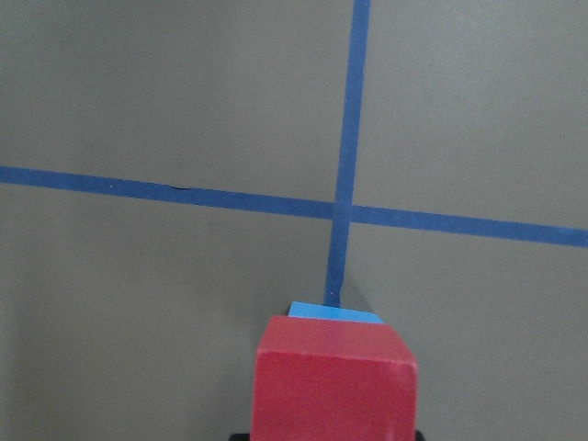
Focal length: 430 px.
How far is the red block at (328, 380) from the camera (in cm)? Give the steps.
Actual size ≈ 5.0 cm
Edges: (254, 377), (416, 385)
Size in the image = sqrt((416 - 254)^2 + (385 - 377)^2) = 162 px
Depth = focal length * actual size / size in the image = 430 * 5.0 / 162 = 13.3 cm
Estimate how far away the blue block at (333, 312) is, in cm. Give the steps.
Actual size ≈ 5.0 cm
Edges: (290, 308), (380, 318)
Size in the image = sqrt((380 - 290)^2 + (318 - 308)^2) = 91 px
Depth = focal length * actual size / size in the image = 430 * 5.0 / 91 = 23.6 cm
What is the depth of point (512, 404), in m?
0.236
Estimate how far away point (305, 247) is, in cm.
24.5
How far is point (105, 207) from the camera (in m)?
0.252
